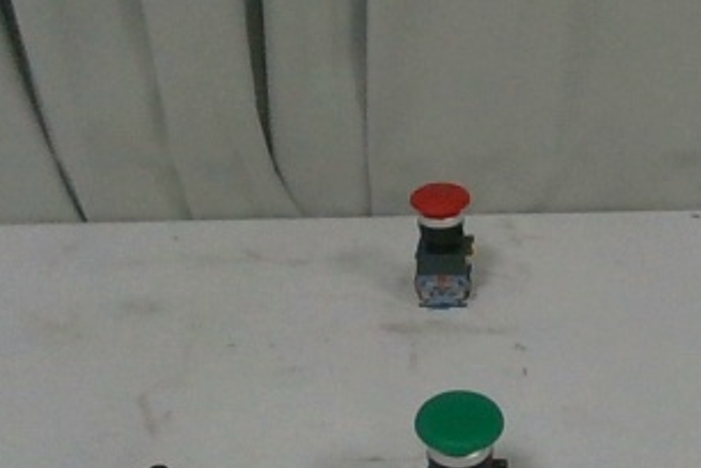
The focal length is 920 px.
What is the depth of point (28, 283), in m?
0.656
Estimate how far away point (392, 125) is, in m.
0.663
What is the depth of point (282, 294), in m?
0.631
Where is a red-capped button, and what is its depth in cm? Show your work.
Position in the image: (438, 198)
Endpoints: (411, 201), (468, 201)
Size in the image = 468 - 411 = 57 px
Physical size ≈ 3.6 cm
Distance = focal length × physical size / size in the image = 920 × 3.6 / 57 = 58.1 cm
